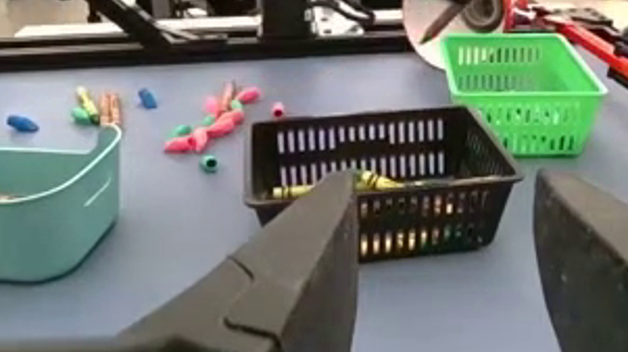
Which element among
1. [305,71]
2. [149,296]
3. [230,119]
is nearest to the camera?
[149,296]

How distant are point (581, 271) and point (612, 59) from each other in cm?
55.7

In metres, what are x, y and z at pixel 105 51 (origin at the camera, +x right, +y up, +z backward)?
(-0.225, 0.138, -0.750)

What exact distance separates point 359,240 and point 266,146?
106mm

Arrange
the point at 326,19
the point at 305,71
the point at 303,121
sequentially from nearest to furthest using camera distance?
the point at 303,121, the point at 305,71, the point at 326,19

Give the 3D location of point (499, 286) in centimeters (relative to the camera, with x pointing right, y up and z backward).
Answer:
(10.3, -6.1, -37.4)

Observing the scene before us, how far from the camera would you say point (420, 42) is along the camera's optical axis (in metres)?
0.709

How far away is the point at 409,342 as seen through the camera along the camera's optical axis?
34.2 cm

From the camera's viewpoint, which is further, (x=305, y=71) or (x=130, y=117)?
(x=305, y=71)

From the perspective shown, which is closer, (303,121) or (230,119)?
(303,121)

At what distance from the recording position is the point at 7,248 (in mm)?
385

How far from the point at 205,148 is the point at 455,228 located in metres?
0.236

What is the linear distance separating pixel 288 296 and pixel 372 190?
0.999 feet

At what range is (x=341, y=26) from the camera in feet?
2.569

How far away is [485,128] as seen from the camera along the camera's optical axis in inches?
16.69

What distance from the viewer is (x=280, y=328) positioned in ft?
0.205

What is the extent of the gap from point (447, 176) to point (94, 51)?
0.453 meters

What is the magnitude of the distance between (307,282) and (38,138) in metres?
0.567

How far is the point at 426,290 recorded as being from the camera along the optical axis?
14.83 inches

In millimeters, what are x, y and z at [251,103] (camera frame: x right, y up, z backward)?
(-56, 69, -635)

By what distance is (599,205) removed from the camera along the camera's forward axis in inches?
3.41

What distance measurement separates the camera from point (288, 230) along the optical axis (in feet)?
0.276

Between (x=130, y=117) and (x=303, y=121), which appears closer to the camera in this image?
(x=303, y=121)
